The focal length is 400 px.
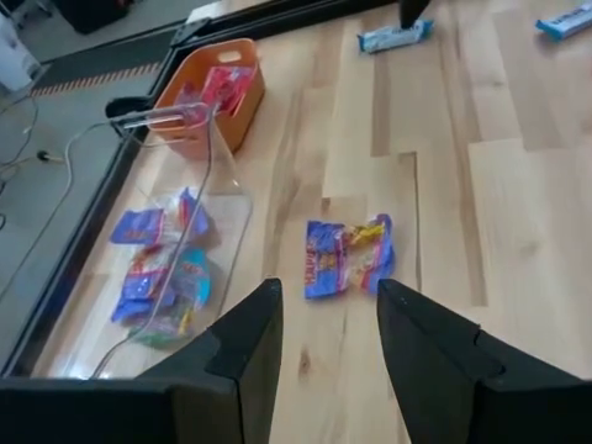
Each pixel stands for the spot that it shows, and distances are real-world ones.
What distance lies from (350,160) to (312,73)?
173 millimetres

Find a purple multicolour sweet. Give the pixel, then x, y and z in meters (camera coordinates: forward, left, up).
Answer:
(347, 257), at (0.323, -0.041, -0.028)

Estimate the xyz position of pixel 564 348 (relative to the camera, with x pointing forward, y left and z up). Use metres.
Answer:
(0.241, -0.163, -0.077)

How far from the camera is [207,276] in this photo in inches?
13.77

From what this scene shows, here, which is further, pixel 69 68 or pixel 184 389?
pixel 69 68

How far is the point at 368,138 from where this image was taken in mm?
404

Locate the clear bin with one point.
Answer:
(220, 147)

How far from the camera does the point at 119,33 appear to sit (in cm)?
336.8

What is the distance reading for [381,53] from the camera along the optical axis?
480 millimetres

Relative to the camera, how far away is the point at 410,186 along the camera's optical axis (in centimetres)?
35.2

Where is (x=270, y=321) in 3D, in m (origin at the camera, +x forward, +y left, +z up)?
(0.080, 0.005, -0.020)

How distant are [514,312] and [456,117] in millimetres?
198

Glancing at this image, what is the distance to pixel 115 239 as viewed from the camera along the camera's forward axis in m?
0.388

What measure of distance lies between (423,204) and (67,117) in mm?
3063

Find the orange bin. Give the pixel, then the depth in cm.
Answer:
(186, 91), 50.9 cm

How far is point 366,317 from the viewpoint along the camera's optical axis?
0.969 feet

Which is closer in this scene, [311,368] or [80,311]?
[311,368]

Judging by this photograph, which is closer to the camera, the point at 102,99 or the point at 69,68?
the point at 102,99

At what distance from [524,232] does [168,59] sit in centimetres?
57.6

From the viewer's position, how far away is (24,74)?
134.46 inches
